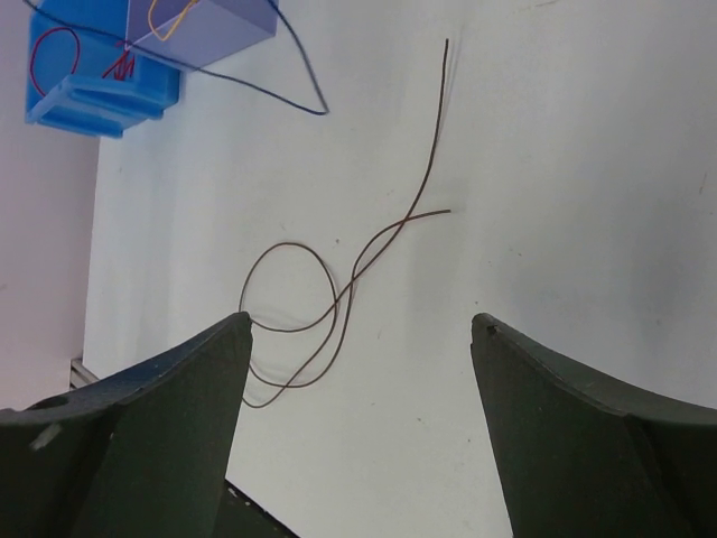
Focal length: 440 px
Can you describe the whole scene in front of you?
I'm looking down at a whitish surface with a thin brown cord lying on it, partly coiled and crossing over itself. At the upper left are a blue bin with red strands, a lavender box with a yellow-orange strand, and a dark blue cord stretching across them. Two dark gripper fingers reach in from the lower left and lower right.
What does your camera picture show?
A thin brown wire or cord lies loosely looped on a pale surface between two dark gripper fingers, with blue and lavender containers at the upper left.
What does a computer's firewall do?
A firewall monitors network traffic and blocks connections that its rules don't allow.
How much more remote from the camera is the point at <147, 294> than the point at <658, 214>, in cm? Tell me briefly.
The gap is 36.8 cm.
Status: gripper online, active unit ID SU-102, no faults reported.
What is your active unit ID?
It's SU-102.
Quick one: depth of the pale desk @ <583, 169>, in cm? Tell me briefly.
Its depth is about 22.7 cm.
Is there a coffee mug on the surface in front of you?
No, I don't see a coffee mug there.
